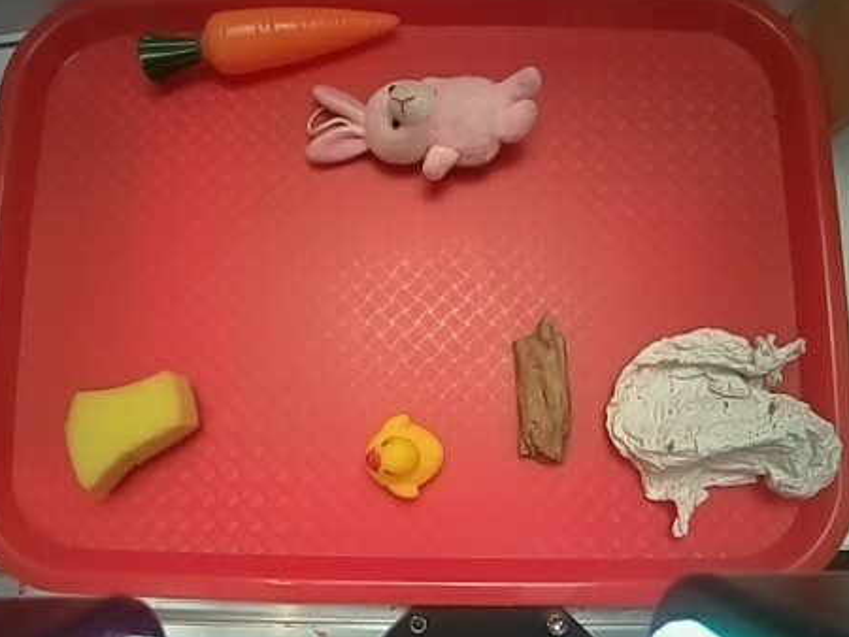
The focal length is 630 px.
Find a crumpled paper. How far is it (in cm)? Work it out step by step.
Position in the image: (719, 423)
Edges: (692, 331), (738, 485)
Apparent size = sqrt((738 - 692)^2 + (485 - 331)^2) = 161 px
True size ≈ 7.5 cm
Distance from the camera = focal length * true size / apparent size = 630 * 7.5 / 161 = 29.3 cm
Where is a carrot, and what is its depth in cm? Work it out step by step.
Position in the image: (278, 38)
Edges: (138, 55), (396, 23)
Apparent size = sqrt((396 - 138)^2 + (55 - 23)^2) = 260 px
True size ≈ 13.8 cm
Distance from the camera = focal length * true size / apparent size = 630 * 13.8 / 260 = 33.4 cm
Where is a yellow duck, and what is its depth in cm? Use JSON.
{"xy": [404, 455], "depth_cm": 29.2}
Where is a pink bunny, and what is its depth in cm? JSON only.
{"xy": [431, 119], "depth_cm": 30.0}
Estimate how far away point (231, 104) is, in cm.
32.8
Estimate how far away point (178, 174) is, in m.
0.325
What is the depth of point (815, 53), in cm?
30.0
